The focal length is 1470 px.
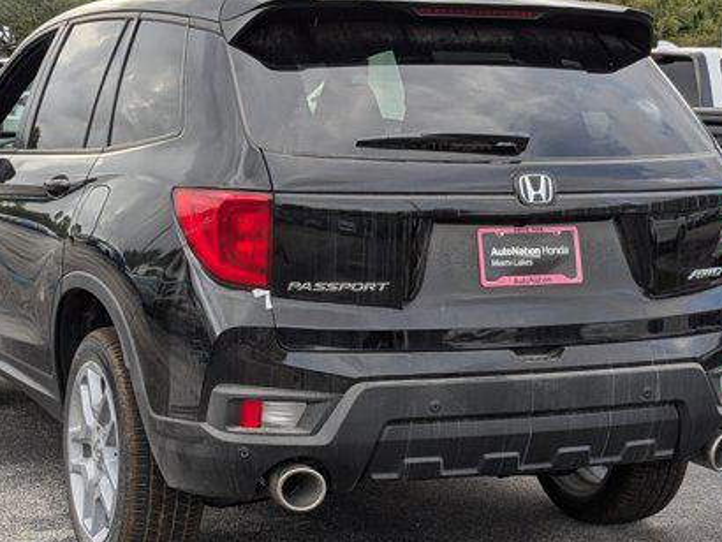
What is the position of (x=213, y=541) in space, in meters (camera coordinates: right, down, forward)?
(-0.49, 0.89, 4.88)

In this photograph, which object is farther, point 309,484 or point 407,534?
point 407,534

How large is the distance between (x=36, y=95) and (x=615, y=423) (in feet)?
8.77

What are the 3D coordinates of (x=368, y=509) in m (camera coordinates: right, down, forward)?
(0.03, 0.85, 5.29)

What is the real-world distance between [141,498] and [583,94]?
1.77 m

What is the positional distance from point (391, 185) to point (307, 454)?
0.75m

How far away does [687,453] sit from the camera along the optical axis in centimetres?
431

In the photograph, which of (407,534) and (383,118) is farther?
(407,534)

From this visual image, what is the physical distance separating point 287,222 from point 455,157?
52 cm

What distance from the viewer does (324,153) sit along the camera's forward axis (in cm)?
397

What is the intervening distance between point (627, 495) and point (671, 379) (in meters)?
0.96

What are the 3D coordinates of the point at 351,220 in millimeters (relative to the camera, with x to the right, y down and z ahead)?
(-26, -133, 3907)

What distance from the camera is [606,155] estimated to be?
4.27m

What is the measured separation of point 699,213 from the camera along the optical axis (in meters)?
4.36

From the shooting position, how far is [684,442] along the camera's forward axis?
4.25 m

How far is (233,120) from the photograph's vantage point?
13.2 ft

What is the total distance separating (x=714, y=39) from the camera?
64.3 m

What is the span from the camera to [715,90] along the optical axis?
13317 mm

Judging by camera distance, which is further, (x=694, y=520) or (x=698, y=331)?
(x=694, y=520)

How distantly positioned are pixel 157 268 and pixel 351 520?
4.91ft

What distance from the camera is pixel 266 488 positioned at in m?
3.97
